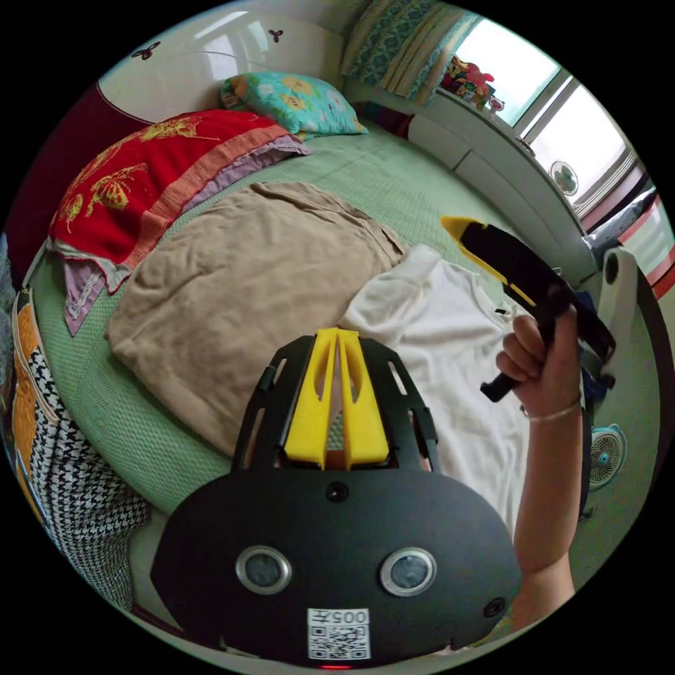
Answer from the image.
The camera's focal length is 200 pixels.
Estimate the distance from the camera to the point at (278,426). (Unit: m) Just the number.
0.068
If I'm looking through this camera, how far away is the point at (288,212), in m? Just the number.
0.246
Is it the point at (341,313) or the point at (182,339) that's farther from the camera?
point at (341,313)
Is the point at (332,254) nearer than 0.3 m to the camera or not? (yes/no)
yes
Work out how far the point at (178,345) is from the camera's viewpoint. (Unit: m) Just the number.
0.162
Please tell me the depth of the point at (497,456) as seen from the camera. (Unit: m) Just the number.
0.267
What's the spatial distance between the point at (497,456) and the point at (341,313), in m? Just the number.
0.394
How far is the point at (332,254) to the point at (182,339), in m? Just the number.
0.207
